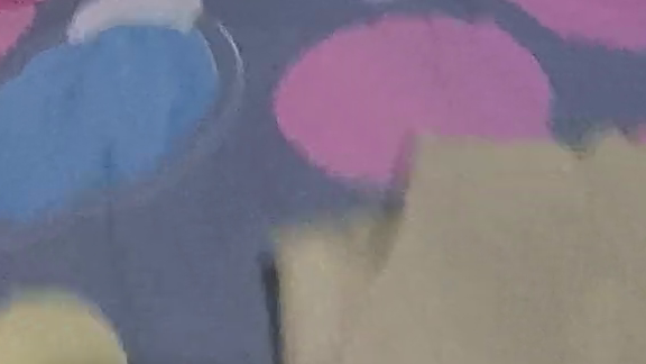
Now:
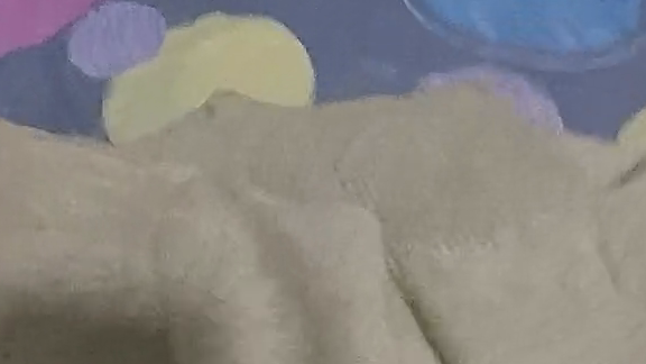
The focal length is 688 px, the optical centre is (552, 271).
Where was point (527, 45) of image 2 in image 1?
out of view
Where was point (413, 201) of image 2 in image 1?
out of view
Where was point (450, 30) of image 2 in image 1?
out of view
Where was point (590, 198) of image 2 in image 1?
out of view
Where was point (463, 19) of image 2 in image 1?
out of view
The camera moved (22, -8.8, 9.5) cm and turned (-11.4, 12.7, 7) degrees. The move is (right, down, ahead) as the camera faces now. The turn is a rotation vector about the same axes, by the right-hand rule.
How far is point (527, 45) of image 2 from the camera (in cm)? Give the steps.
Same point in image 1: out of view, so can't triangulate
Depth by eye ≈ 32.9 cm
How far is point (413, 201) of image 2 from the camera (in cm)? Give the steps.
Same point in image 1: out of view, so can't triangulate
Depth by eye ≈ 25.3 cm
